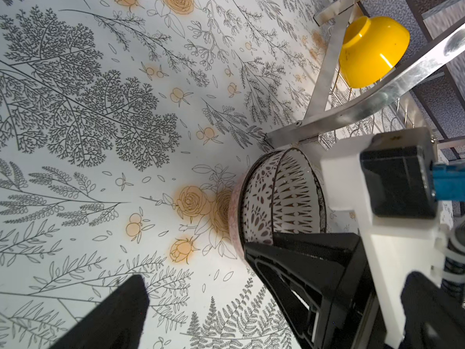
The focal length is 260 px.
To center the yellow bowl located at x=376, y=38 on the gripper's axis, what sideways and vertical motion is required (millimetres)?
right: 144mm, up: 36mm
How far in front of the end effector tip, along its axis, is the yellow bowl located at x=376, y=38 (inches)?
about 12.5in
